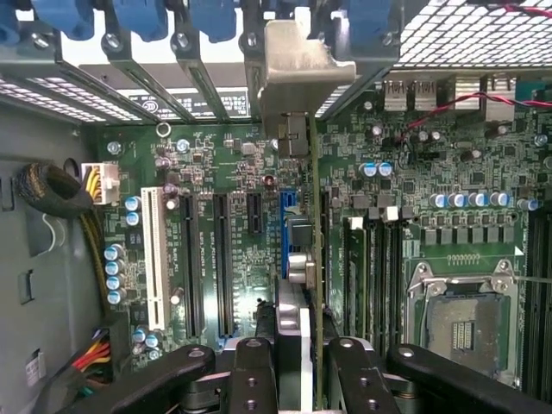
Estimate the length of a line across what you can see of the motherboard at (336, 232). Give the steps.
True size ≈ 27.6 cm
Endpoints: (105, 222), (530, 242)
Size in the image = sqrt((530 - 105)^2 + (242 - 222)^2) = 425 px
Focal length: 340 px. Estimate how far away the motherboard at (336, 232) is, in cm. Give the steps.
Distance from the camera = focal length * true size / size in the image = 340 * 27.6 / 425 = 22.1 cm
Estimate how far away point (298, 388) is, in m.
0.113
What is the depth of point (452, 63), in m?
0.169
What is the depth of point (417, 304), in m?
0.222
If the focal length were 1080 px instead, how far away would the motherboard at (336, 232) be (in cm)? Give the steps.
Distance from the camera = focal length * true size / size in the image = 1080 * 27.6 / 425 = 70.1 cm
